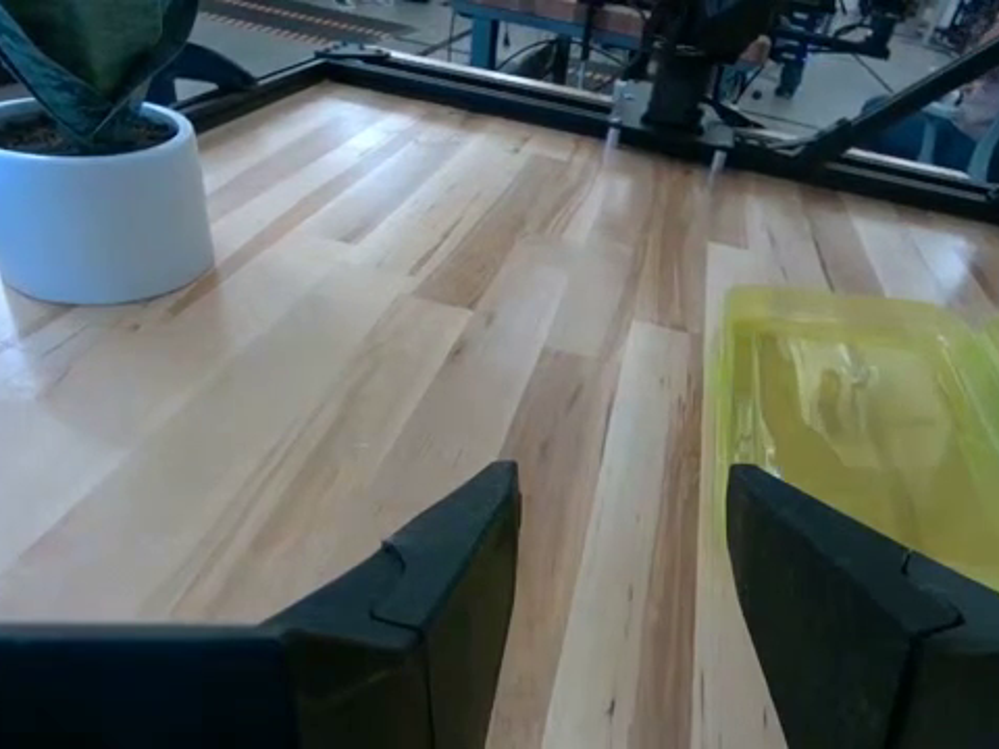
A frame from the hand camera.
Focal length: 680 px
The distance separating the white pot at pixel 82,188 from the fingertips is 12 inches.
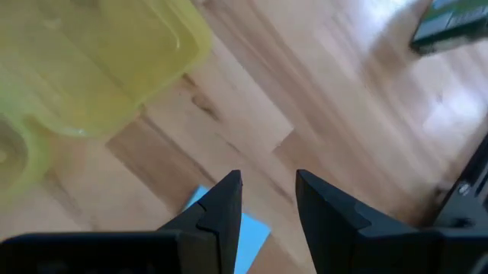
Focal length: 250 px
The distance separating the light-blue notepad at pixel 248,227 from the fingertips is 5 inches.
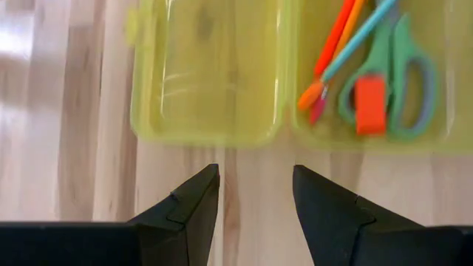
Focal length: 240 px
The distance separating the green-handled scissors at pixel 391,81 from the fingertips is 6 inches.
